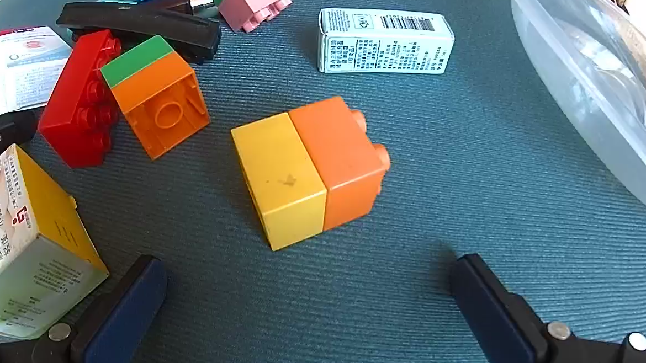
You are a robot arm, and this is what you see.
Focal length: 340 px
Operator: If the yellow-orange block at pixel (287, 191) were picked up and set down right beside the long black stapler-like bar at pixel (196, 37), would it have moved mostly away from the camera or toward the camera?
Robot: away from the camera
Operator: Moving sideways, through which edge could the long black stapler-like bar leave the frame after the shorter trip: right or left?
Robot: left
Operator: Flicking between left and right images of a stereo camera here, which would appear to jump less: the yellow-orange block at pixel (287, 191) or the long black stapler-like bar?
Robot: the long black stapler-like bar
